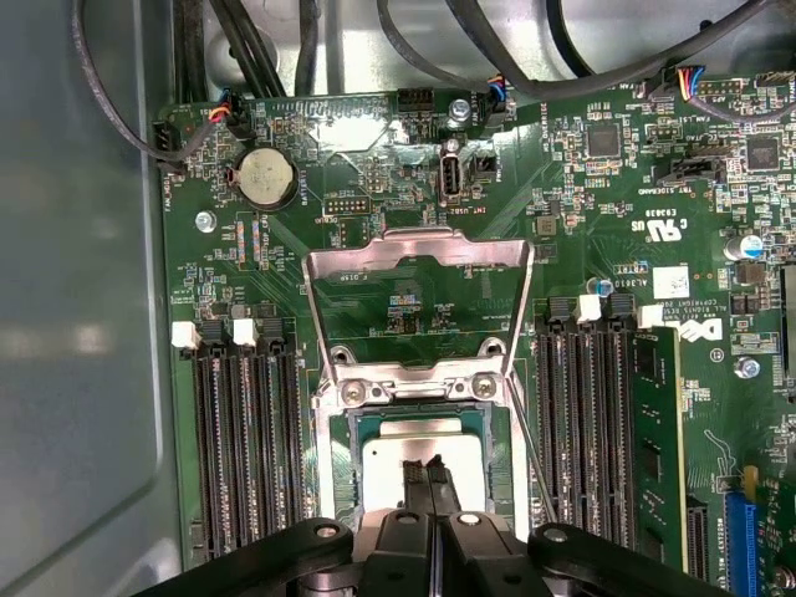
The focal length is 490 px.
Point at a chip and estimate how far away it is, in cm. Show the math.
Pixel: (601, 136)
Endpoints: (601, 124), (604, 157)
Span in pixels = √((604 − 601)² + (157 − 124)²) = 33 px
True span ≈ 1.2 cm
Depth = focal length × true span ÷ span in pixels = 490 × 1.2 ÷ 33 = 17.8 cm
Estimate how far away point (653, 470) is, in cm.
16.0
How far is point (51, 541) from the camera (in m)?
0.119
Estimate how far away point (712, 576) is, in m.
0.181
